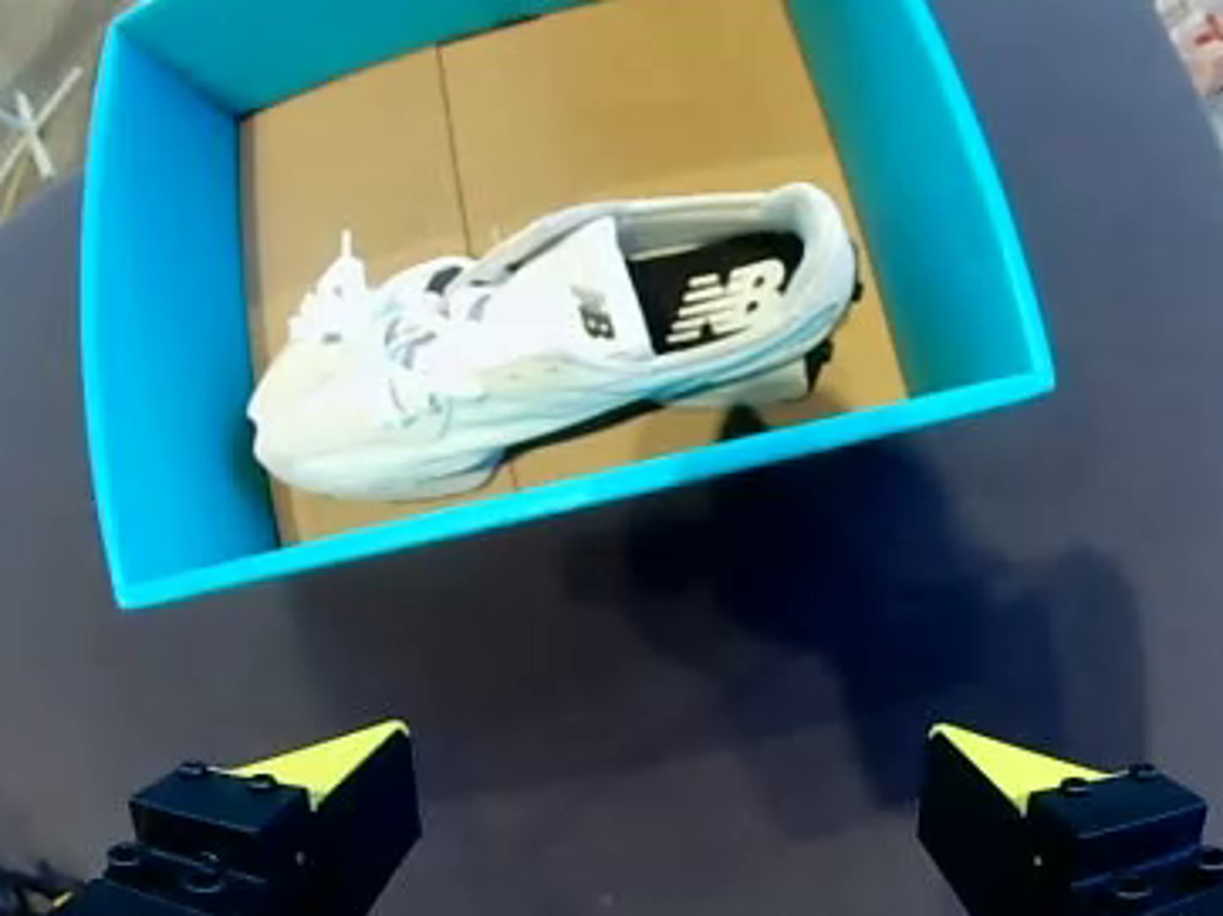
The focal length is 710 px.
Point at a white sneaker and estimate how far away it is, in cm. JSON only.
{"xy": [613, 309], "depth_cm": 25.2}
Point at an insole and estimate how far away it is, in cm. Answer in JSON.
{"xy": [704, 292], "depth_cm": 31.7}
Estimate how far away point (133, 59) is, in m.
0.24
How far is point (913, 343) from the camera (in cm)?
33.1
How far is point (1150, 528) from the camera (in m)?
0.36
